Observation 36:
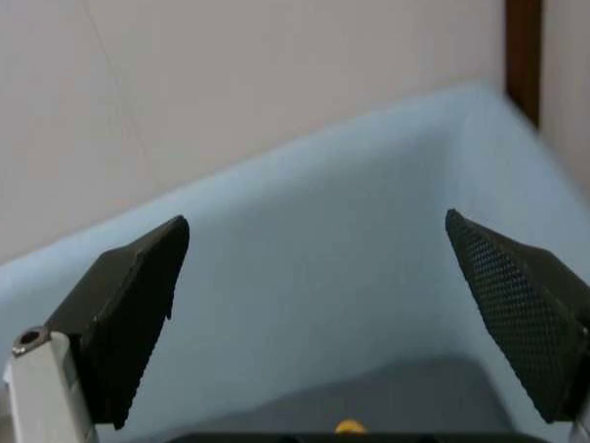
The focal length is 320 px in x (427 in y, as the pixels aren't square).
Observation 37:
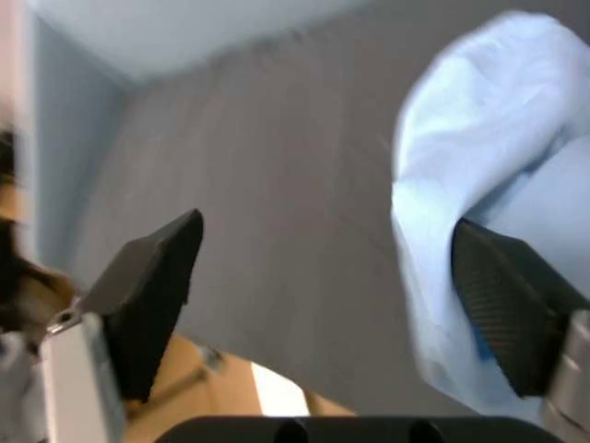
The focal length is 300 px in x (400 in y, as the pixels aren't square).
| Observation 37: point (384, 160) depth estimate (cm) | 46.0 |
